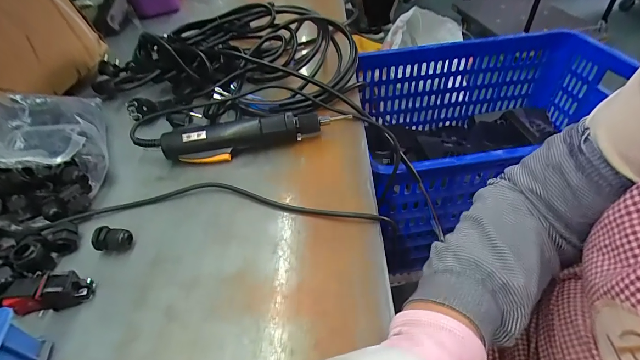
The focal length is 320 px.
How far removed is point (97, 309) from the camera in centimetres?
29.2

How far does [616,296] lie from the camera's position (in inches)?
7.91

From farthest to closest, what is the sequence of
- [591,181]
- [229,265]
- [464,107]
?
1. [464,107]
2. [229,265]
3. [591,181]

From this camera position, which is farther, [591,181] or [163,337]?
[163,337]

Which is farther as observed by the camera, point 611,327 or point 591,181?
point 591,181

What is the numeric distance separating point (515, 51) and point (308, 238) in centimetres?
83.2

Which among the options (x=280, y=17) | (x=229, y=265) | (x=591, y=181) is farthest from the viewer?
(x=280, y=17)

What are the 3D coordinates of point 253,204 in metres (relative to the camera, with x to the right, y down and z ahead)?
(-0.076, 0.029, 0.366)

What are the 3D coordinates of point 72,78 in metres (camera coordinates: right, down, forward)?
(-0.477, -0.196, 0.617)

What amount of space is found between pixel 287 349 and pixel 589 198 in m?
0.257

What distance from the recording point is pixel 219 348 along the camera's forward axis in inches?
10.14

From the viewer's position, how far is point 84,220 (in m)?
0.366

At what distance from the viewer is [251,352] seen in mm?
255

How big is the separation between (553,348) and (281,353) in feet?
0.731

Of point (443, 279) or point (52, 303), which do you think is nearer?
point (443, 279)

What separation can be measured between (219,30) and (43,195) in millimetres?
427

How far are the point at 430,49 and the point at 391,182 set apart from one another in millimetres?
450

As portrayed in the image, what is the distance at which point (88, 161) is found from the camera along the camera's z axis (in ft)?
1.249

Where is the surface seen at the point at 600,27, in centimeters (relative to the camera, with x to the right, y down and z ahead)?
(155.2, -84.2, 177.2)

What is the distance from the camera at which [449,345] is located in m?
0.182

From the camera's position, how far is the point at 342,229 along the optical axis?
1.109 feet

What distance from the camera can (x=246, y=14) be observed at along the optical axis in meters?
0.611

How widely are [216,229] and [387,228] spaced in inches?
14.72
